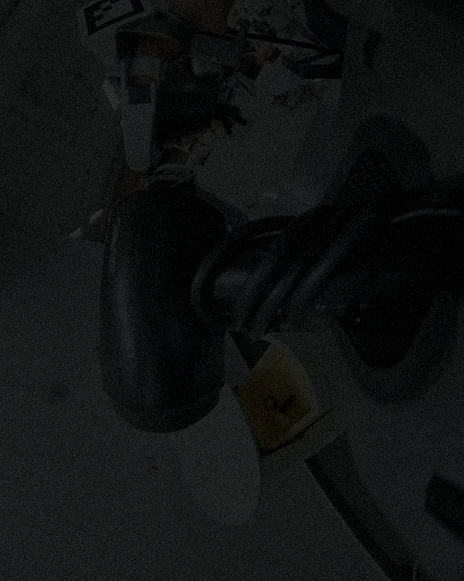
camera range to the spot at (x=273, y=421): 21.7 inches
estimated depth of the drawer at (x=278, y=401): 22.9 inches
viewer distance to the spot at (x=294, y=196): 50.6 inches
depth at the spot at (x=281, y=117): 72.3 inches
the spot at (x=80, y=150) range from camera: 84.7 inches
